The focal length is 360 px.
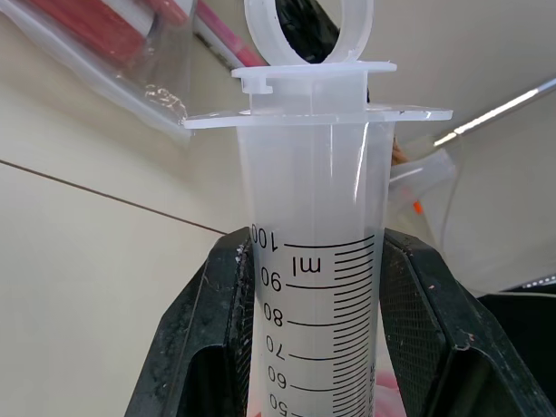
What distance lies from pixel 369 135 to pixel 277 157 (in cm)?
2.1

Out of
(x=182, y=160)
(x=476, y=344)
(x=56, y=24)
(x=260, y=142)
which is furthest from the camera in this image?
(x=182, y=160)

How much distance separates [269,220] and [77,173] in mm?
157

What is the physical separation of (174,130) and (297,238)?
0.19 m

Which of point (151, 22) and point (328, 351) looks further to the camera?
point (151, 22)

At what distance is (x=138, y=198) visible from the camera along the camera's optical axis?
0.730 feet

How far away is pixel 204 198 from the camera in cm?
27.0

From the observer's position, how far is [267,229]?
86 mm

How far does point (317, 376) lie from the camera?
0.09 m

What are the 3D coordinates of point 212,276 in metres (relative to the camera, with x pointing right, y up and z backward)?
(-0.013, -0.014, -0.074)

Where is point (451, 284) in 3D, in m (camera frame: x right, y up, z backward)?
(0.033, -0.015, -0.068)

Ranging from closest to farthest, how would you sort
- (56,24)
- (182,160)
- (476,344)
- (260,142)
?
(476,344) < (260,142) < (56,24) < (182,160)

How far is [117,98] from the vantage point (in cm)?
22.4

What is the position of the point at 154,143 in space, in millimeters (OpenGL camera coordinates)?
(-87, 46, -253)

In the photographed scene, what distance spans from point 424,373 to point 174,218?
0.20 metres

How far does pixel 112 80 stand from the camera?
21.8 centimetres

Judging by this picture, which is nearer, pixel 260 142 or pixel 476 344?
pixel 476 344

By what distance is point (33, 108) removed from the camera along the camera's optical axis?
190mm

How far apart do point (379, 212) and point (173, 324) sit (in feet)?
0.17

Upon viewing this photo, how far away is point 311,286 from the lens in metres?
0.08

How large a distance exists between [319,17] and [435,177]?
0.936 ft

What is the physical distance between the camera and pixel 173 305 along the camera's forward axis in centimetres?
6.8

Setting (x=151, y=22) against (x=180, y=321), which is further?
(x=151, y=22)
